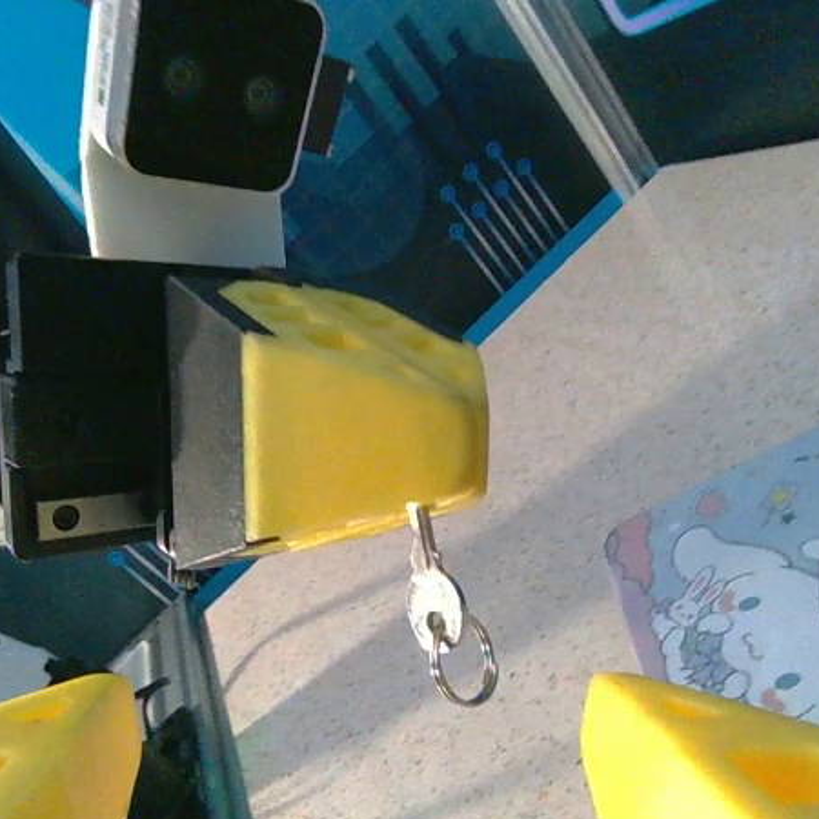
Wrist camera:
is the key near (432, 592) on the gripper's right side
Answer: Yes
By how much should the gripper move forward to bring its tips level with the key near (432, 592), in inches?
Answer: 1.1in
